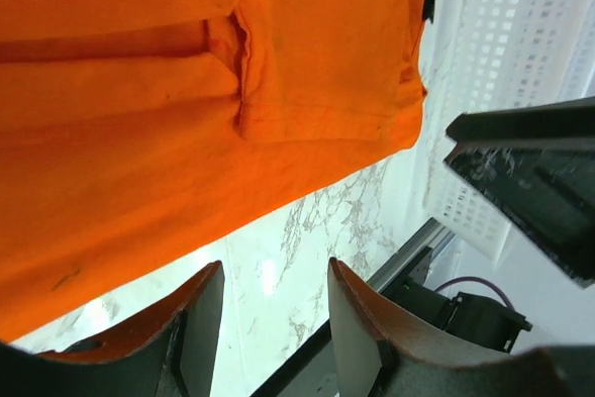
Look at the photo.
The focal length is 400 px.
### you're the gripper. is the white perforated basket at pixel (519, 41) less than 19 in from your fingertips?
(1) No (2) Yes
(2) Yes

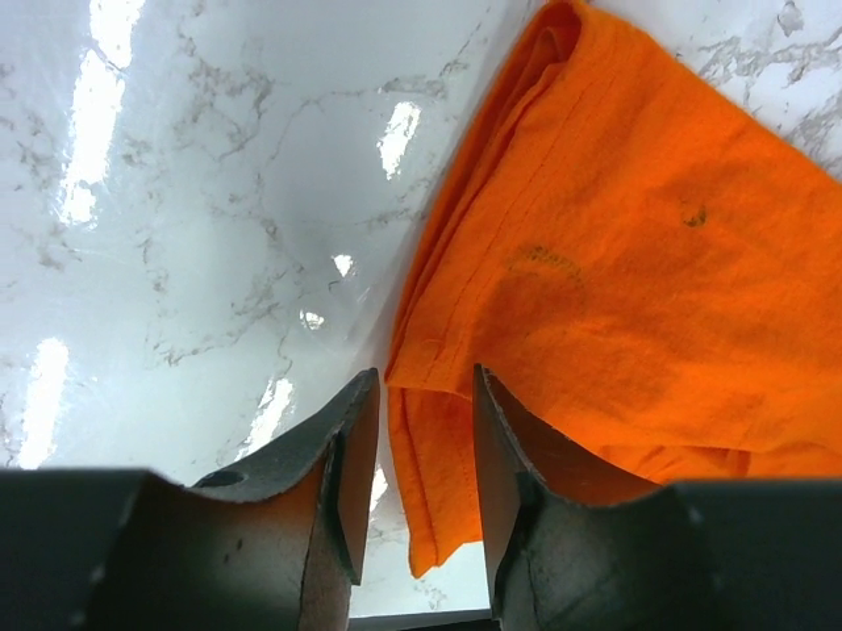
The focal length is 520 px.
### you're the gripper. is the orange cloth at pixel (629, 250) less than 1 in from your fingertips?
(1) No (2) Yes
(1) No

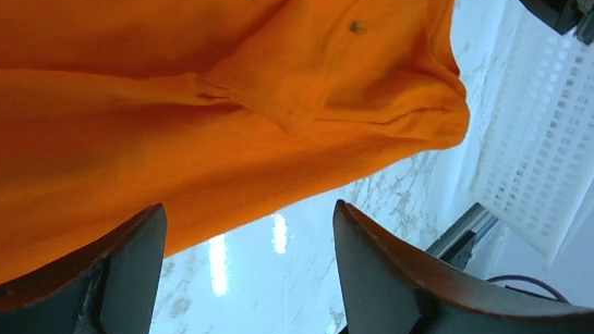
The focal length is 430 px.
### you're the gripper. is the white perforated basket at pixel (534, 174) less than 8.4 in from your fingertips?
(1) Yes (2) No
(2) No

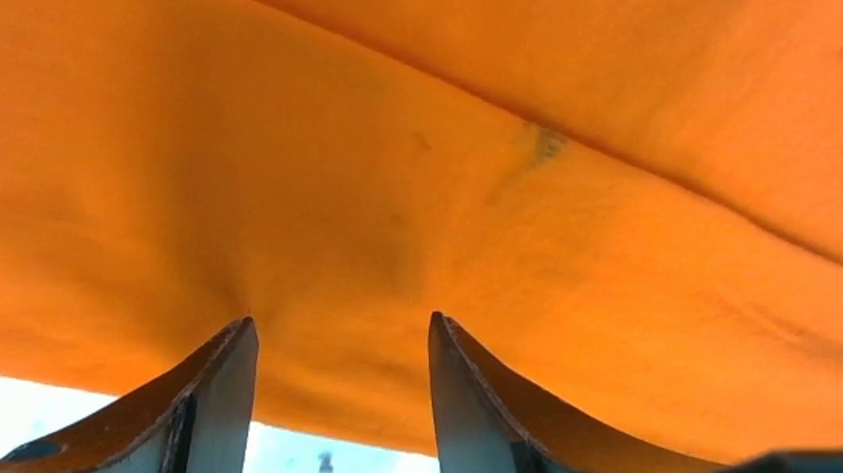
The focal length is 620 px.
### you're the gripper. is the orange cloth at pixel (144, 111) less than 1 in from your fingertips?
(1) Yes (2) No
(2) No

